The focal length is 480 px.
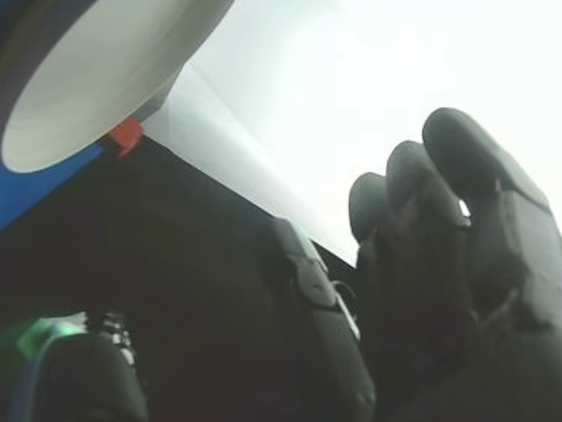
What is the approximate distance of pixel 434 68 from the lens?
450mm

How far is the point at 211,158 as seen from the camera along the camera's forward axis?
0.675 metres

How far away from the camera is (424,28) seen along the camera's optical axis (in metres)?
0.431

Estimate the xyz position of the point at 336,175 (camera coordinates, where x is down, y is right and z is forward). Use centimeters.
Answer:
(-4.4, 6.7, 59.5)

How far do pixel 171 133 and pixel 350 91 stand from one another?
26.5cm

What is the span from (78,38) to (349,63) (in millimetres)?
250

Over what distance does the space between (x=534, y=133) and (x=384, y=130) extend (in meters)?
0.155

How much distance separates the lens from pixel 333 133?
555 mm

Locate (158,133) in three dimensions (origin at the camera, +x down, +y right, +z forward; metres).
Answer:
(-0.100, -0.155, 0.678)

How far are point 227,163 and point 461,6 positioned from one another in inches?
14.31

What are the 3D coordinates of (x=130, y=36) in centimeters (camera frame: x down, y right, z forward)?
(-12.3, -10.4, 37.9)

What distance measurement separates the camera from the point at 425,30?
1.415 feet

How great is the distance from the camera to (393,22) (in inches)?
17.36

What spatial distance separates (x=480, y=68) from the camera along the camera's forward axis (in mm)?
430

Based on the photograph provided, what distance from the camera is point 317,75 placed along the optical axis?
1.688 ft

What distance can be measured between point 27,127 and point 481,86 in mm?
364

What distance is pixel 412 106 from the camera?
1.602ft
